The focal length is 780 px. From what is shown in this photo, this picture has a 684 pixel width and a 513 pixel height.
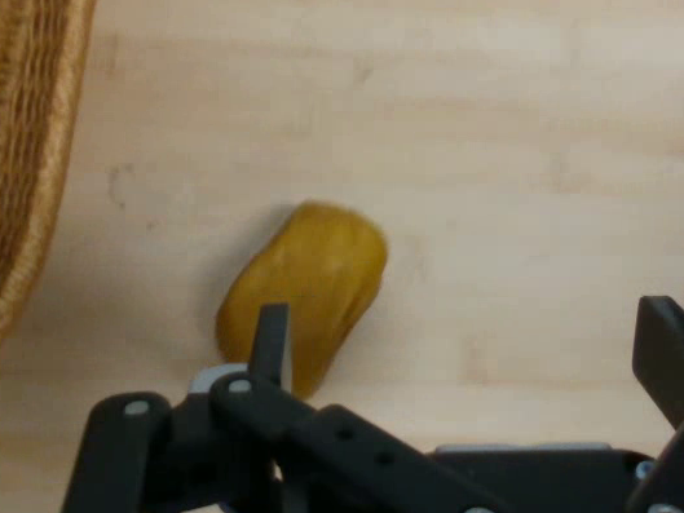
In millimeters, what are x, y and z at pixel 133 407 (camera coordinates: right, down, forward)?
(-35, 25, 132)

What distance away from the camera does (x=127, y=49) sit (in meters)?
0.368

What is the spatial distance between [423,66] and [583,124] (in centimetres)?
8.3

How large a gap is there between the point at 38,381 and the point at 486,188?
217mm

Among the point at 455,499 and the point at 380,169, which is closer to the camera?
the point at 455,499

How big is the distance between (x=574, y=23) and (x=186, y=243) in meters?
0.222

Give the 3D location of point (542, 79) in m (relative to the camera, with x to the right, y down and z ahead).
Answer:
(0.099, -0.088, 0.386)

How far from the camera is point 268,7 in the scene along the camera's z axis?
1.249 ft

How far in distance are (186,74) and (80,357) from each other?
0.456 ft

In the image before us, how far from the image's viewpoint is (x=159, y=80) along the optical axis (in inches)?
14.42

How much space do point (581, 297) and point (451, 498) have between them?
280mm

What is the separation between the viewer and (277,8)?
15.00 inches

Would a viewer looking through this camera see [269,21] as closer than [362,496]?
No

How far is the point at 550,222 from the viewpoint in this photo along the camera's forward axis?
0.369m

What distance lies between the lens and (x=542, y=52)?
1.278 feet

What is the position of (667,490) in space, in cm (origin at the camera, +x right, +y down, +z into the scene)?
(4.1, 2.9, 10.0)

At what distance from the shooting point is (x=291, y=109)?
37.0 centimetres

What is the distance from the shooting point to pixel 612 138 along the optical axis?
15.05 inches

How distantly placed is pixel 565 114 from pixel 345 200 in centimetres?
11.8

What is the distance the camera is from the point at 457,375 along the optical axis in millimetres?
348

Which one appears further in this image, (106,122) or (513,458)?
(106,122)
